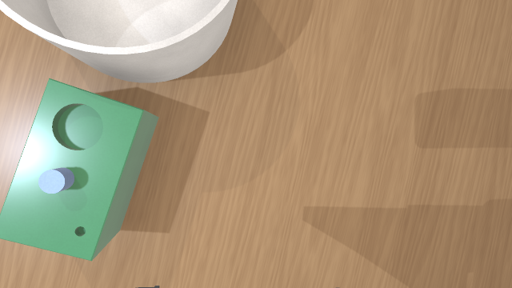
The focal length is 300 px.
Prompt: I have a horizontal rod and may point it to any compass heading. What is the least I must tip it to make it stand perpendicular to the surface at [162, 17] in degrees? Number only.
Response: 90

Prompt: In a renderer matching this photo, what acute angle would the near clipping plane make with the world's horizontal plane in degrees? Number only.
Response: 10

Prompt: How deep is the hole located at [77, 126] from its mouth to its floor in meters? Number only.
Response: 0.006

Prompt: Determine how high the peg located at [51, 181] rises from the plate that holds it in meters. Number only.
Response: 0.010

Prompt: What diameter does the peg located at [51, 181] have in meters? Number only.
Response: 0.010

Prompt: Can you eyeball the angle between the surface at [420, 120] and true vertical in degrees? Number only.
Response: 90

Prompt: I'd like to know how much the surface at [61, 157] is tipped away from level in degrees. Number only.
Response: 0

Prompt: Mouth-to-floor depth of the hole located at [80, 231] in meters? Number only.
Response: 0.004

